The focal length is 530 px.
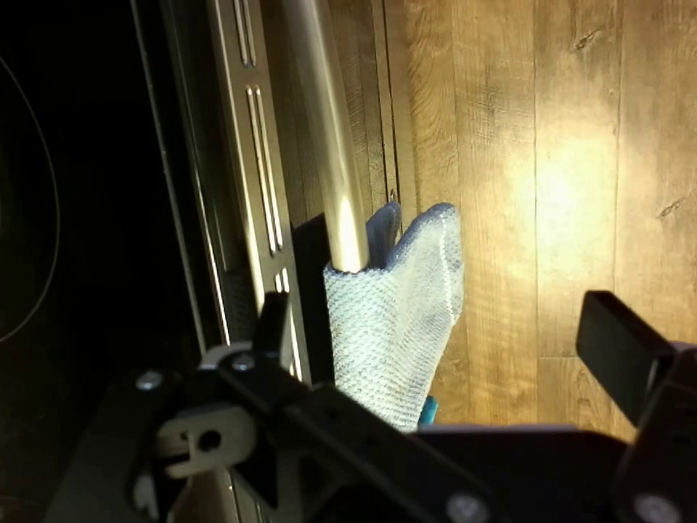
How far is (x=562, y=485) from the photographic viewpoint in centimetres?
8.4

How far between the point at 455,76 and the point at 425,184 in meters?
0.23

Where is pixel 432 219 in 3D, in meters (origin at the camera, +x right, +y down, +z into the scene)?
(0.079, -0.040, 0.503)

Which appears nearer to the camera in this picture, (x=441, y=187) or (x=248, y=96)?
(x=248, y=96)

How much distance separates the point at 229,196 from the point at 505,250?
0.95m

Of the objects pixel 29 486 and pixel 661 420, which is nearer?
pixel 661 420

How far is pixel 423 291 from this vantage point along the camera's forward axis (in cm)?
48.2

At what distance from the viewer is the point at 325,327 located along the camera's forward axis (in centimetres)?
44.3

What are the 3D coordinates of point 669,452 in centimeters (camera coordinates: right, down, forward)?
(4.8, 2.9, 8.1)

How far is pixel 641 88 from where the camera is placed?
1.01m

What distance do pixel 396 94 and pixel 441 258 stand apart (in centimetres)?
50.6

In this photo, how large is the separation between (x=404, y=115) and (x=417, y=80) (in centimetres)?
12.9

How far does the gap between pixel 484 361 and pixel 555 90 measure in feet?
2.00

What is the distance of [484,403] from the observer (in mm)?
1279

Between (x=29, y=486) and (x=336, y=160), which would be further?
(x=29, y=486)

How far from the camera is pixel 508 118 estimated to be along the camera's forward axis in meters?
1.08

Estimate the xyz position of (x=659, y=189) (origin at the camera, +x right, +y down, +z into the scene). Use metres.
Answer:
(0.610, -0.141, 1.058)

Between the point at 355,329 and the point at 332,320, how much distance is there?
0.02 m

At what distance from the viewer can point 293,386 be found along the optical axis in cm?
10.4

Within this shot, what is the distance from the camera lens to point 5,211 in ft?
1.00

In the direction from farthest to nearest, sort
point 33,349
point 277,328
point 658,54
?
1. point 658,54
2. point 33,349
3. point 277,328

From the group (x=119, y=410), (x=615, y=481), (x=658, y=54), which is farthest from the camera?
(x=658, y=54)

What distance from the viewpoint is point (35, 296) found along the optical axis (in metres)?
0.32
